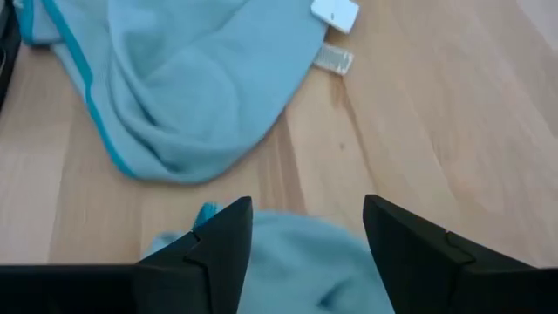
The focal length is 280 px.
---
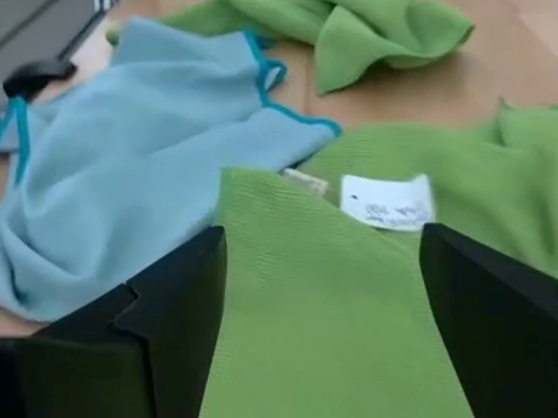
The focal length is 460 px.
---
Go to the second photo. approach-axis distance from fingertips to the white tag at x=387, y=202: 12.5 cm
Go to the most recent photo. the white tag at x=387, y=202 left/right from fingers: 4.7 cm to the right
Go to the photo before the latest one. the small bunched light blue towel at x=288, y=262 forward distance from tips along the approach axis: 1.5 cm
